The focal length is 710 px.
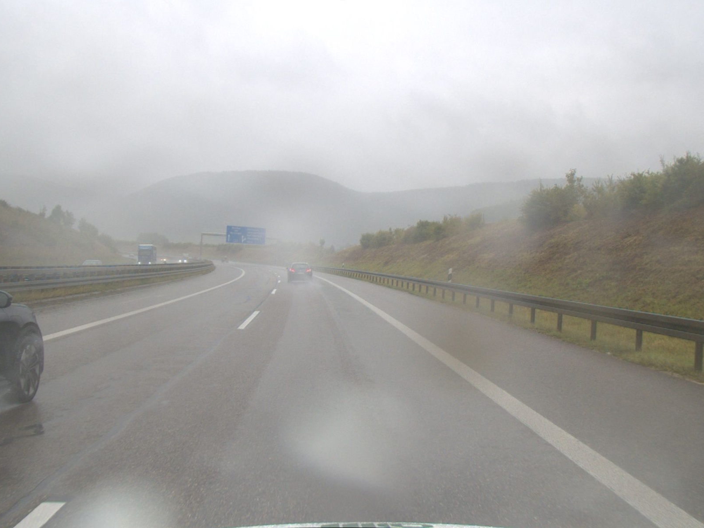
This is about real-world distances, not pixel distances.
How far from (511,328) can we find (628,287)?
797cm

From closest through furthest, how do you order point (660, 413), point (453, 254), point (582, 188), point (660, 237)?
1. point (660, 413)
2. point (660, 237)
3. point (582, 188)
4. point (453, 254)

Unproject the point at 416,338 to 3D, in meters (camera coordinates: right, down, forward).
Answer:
(1.33, 1.45, 14.58)

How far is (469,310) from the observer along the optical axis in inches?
932

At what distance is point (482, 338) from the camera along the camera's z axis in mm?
14873

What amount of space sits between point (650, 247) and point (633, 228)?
4566 millimetres

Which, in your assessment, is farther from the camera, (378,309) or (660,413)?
(378,309)

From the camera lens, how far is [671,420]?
7.15 meters

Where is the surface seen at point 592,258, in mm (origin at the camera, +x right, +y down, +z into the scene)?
(9841, -190, 29256)

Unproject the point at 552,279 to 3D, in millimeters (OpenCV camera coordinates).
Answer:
(8473, 623, 30126)

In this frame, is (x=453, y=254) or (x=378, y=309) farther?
(x=453, y=254)

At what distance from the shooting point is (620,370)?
10297 millimetres

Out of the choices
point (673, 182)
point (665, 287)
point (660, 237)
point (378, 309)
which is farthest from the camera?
point (673, 182)

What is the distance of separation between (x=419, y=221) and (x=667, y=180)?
5097cm

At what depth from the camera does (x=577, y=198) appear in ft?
137

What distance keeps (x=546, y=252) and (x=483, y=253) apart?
11.0m

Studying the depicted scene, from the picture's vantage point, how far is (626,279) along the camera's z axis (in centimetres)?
2396

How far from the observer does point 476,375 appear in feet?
32.7

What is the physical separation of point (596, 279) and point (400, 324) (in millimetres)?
11509

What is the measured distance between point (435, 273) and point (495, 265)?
11717 millimetres

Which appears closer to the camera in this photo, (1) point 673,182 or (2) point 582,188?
(1) point 673,182

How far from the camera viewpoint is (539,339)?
47.2 feet

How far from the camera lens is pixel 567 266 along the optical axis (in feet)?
99.9
